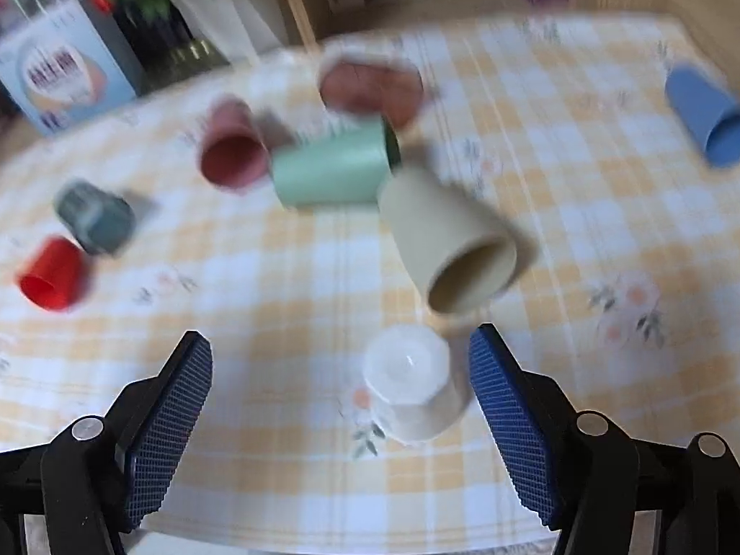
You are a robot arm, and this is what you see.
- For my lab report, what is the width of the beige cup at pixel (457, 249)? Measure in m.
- 0.07 m
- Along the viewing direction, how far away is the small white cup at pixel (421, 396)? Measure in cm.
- 22 cm
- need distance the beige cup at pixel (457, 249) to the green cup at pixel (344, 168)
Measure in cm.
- 13 cm
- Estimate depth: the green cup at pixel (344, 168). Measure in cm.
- 36 cm
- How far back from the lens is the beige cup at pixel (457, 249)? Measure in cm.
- 26 cm
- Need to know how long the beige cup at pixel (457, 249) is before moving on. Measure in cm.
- 12 cm
